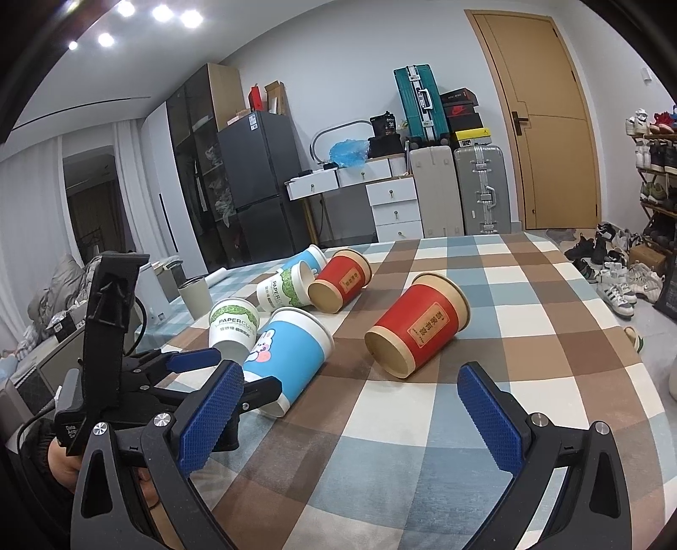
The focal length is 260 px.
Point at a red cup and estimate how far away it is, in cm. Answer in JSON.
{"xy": [433, 310], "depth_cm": 21.0}
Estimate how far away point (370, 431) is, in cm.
17.5
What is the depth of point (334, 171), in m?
1.774
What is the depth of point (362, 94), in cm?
185.8
